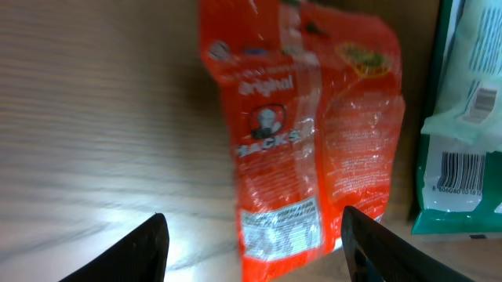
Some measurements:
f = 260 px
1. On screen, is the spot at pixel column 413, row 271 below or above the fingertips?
Below
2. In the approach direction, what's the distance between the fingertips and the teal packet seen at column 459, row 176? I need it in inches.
4 in
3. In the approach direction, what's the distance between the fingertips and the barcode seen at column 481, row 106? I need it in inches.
3 in
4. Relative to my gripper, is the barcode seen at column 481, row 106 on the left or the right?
Right
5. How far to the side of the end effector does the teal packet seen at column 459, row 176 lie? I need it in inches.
Right: 6 in
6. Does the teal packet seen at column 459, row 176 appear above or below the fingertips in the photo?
Above
